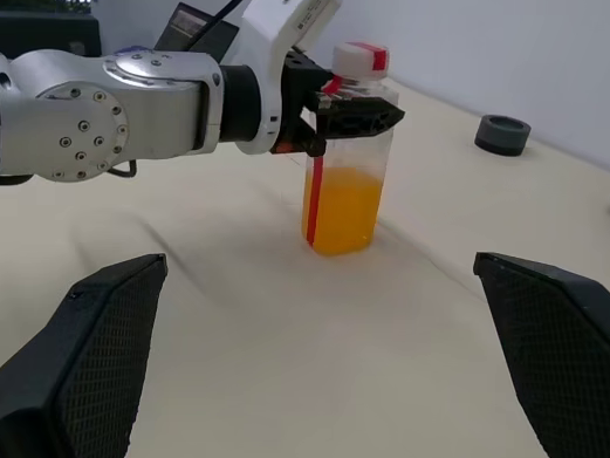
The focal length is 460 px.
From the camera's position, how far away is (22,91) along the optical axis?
0.21 metres

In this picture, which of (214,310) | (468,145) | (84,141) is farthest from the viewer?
(468,145)

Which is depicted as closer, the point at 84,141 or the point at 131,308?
the point at 131,308

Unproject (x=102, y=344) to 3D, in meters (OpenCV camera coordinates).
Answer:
(-0.030, 0.017, 0.066)

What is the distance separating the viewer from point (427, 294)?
1.141 ft

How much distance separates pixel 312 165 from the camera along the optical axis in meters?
0.34

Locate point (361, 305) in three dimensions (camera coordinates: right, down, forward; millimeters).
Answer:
(40, 54, 329)

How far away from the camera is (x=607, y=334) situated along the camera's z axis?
68 millimetres

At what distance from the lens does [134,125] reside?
0.25 metres

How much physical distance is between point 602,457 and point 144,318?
76 mm

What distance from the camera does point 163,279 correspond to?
0.326 feet

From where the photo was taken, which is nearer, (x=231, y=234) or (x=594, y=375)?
(x=594, y=375)

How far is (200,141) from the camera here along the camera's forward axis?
28.1 centimetres

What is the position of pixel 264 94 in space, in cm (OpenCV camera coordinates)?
(-2.5, -8.3, 28.2)

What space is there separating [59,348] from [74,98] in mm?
195

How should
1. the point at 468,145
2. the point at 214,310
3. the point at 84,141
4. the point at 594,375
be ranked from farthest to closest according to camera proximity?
the point at 468,145 > the point at 214,310 > the point at 84,141 > the point at 594,375

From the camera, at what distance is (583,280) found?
7.9 centimetres

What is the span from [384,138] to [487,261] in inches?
9.67

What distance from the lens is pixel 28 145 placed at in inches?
8.54

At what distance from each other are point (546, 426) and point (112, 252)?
32.2 cm

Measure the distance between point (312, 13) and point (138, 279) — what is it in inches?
9.02

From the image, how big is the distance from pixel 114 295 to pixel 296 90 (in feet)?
0.80

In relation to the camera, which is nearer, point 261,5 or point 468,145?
point 261,5
